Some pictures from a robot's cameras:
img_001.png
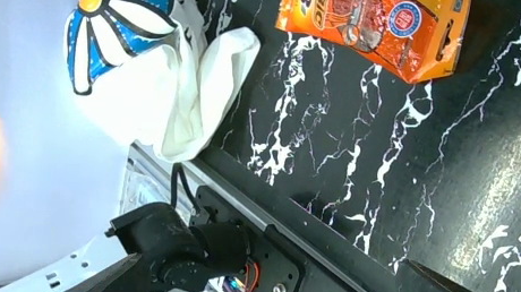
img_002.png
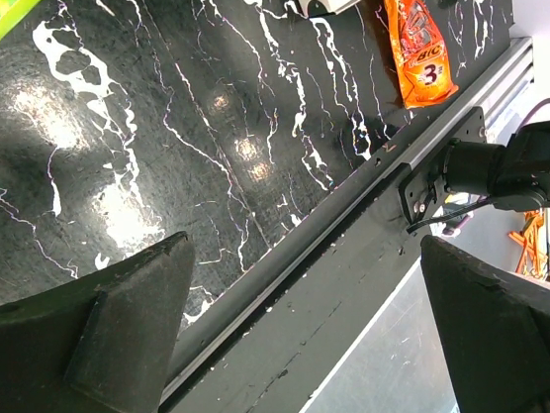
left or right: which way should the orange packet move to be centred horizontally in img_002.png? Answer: Left.
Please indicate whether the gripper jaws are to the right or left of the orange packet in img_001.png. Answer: Left.
